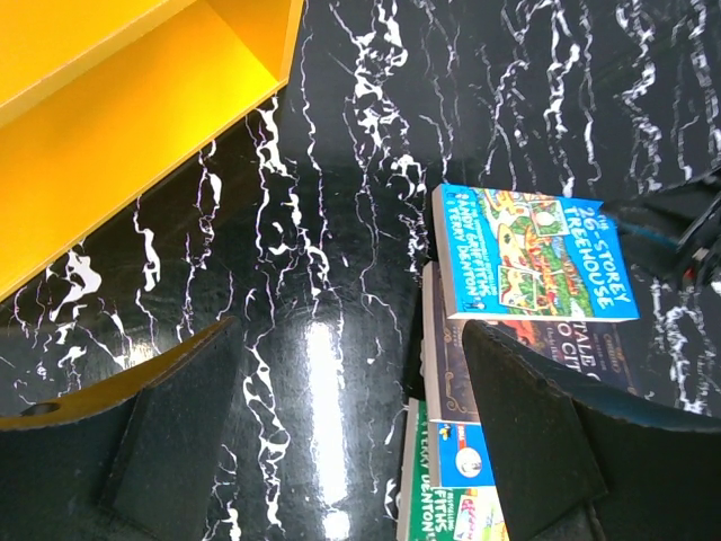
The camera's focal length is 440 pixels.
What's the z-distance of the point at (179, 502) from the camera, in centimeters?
9.7 cm
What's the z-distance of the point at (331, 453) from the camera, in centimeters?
39.3 cm
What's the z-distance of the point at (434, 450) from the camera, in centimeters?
36.6 cm
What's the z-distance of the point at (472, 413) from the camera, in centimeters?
35.8 cm
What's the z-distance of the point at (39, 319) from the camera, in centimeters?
34.4 cm
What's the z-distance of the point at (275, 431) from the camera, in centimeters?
38.3 cm
